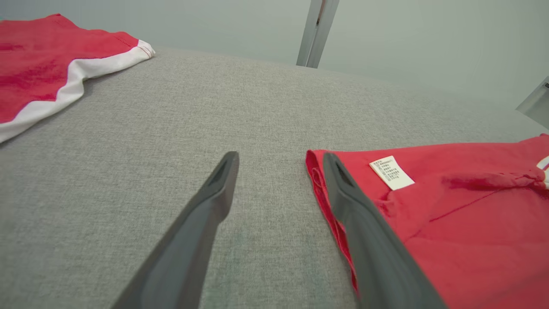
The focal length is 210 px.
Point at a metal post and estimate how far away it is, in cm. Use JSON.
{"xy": [317, 29], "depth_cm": 62.7}
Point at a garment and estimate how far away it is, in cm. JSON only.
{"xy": [450, 214], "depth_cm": 17.5}
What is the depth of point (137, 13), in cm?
56.6
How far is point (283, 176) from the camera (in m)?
0.179
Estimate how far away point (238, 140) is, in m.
0.200
